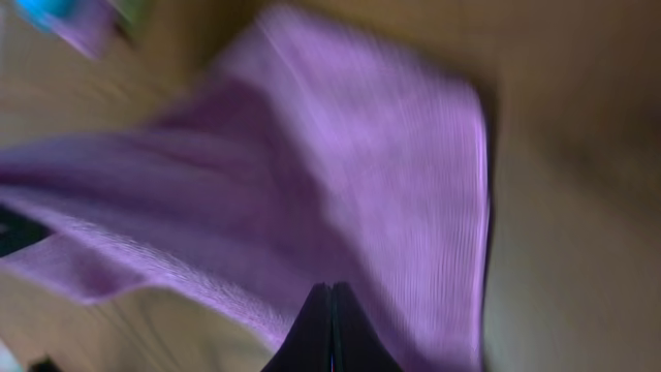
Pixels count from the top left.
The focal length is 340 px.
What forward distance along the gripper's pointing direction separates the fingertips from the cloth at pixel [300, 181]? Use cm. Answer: 14 centimeters
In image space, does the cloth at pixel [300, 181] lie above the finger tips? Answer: Yes
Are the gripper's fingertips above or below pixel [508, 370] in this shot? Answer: Above
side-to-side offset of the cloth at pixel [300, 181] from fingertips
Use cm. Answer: Left: 2 centimeters
